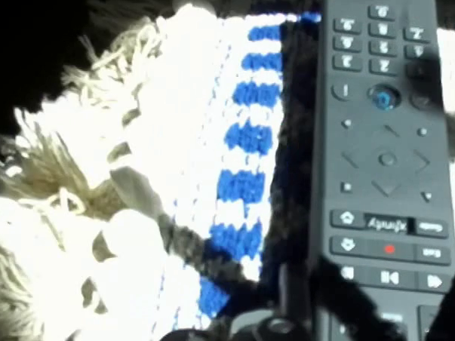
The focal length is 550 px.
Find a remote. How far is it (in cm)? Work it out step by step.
Pixel: (380, 218)
Opposite edges: (313, 158), (448, 161)
Apparent span = √((448 - 313)² + (161 - 158)²) = 135 px
Actual span ≈ 4.5 cm
Distance = focal length · actual span / apparent span = 550 · 4.5 / 135 = 18.3 cm
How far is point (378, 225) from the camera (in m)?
0.171
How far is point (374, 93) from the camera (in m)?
0.197
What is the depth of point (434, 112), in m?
0.195
